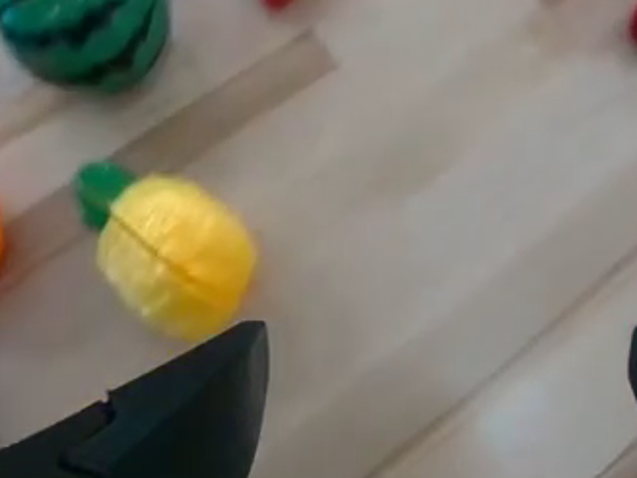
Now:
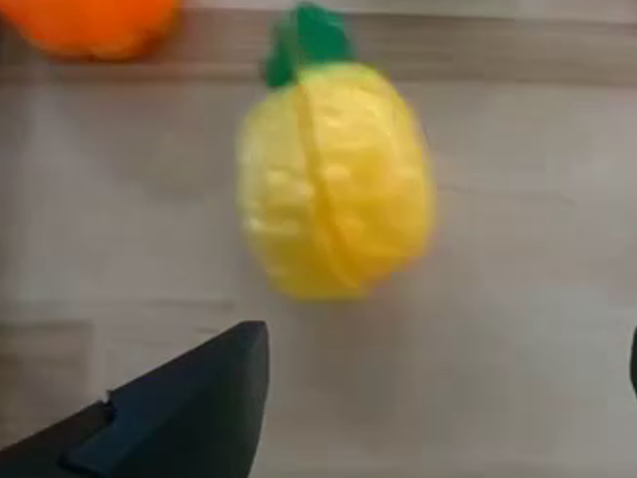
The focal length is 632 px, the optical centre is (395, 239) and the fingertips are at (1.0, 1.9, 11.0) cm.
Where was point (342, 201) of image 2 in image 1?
[184, 260]
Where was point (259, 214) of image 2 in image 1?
[143, 303]
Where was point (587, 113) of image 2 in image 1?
[300, 111]
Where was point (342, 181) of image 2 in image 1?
[176, 250]
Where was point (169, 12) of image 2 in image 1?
out of view
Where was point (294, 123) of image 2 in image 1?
[127, 238]
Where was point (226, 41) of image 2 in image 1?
[45, 225]
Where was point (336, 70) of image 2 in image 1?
[128, 192]
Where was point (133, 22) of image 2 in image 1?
out of view
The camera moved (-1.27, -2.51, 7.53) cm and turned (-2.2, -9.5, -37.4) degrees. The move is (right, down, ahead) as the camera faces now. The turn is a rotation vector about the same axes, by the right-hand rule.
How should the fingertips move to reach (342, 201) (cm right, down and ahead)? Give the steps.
Match in image 1: (184, 260)
Lens distortion: small
Without the rotation = (184, 260) rotated by (2.2, 9.5, 37.4) degrees = (325, 141)
Shift in y = 141 - 201 = -60 px
Pixels from centre = 141 - 239 = -98 px
Depth = (focal length × move down - pixels from centre × move ahead) / shift = (632 × (-2.51) - (-98) × 7.53) / (-60) = (-1586.32 - (-737.94)) / (-60) = -848.38 / (-60) = 14.1 cm
Right of the camera = (x - centre x) × depth / focal length = (342 - 395) × 14.1 / 632 = -1.2 cm
Down from the camera = (y - centre y) × depth / focal length = (201 - 239) × 14.1 / 632 = -0.8 cm
From the fingertips = (right, down, depth) - fingertips = (-1.2, -0.8, 14.1) - (1.0, 1.9, 11.0) = (-2.2, -2.7, 3.1) cm
If I closed now, would that point be between the fingertips? no
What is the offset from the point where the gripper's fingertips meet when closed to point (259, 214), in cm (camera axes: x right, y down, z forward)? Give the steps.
Match in image 1: (143, 303)
Lens distortion: small
Without the rotation = (143, 303) rotated by (2.2, 9.5, 37.4) degrees = (271, 152)
Shift in y = 152 - 214 = -62 px
Pixels from centre = 152 - 239 = -87 px
Depth = (focal length × move down - pixels from centre × move ahead) / shift = (632 × (-2.51) - (-87) × 7.53) / (-62) = (-1586.32 - (-655.11)) / (-62) = -931.21 / (-62) = 15.0 cm
Right of the camera = (x - centre x) × depth / focal length = (259 - 395) × 15.0 / 632 = -3.2 cm
Down from the camera = (y - centre y) × depth / focal length = (214 - 239) × 15.0 / 632 = -0.6 cm
From the fingertips = (right, down, depth) - fingertips = (-3.2, -0.6, 15.0) - (1.0, 1.9, 11.0) = (-4.2, -2.5, 4.0) cm
If I closed now, would that point be between the fingertips? no
